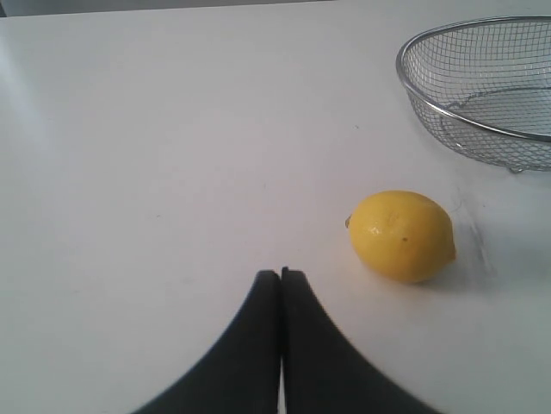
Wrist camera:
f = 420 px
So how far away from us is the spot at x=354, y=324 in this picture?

Depth: 246 mm.

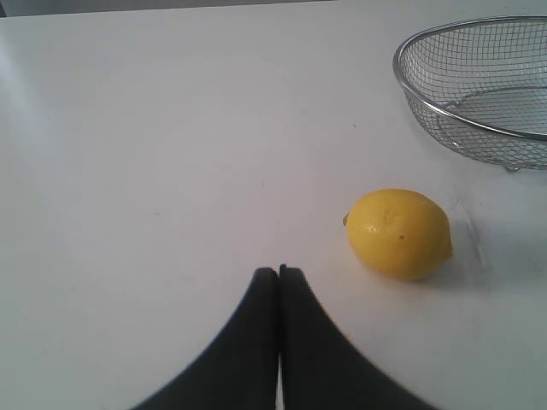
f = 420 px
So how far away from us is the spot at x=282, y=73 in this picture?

Depth: 496 mm.

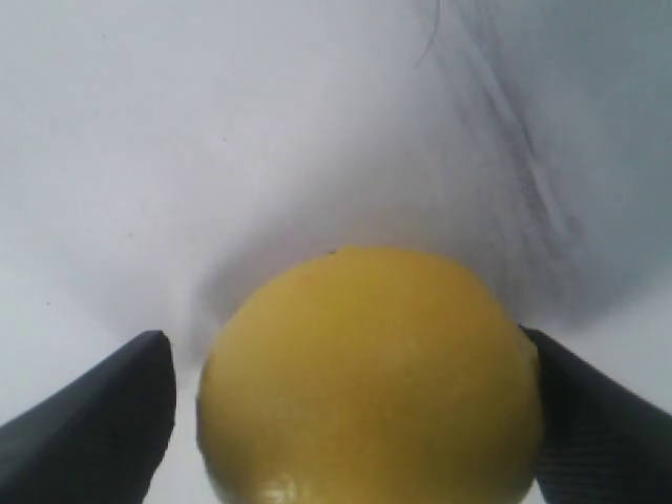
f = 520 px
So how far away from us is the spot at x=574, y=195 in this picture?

Depth: 122 mm.

